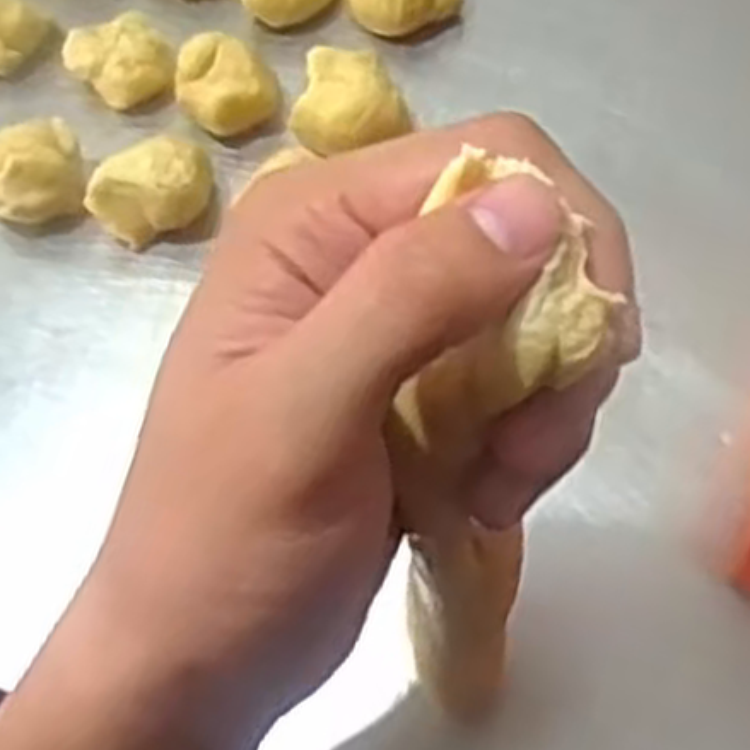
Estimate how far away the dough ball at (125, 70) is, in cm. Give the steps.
Opposite edges: (61, 62), (175, 62)
Actual size ≈ 4.3 cm
Apparent size = 175 - 61 = 114 px
Focal length ≈ 1300 px
Distance = focal length × actual size / apparent size = 1300 × 4.3 / 114 = 49.0 cm
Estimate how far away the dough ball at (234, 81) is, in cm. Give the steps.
Opposite edges: (226, 32), (226, 144)
Actual size ≈ 4.1 cm
Apparent size = 144 - 32 = 112 px
Distance = focal length × actual size / apparent size = 1300 × 4.1 / 112 = 47.6 cm
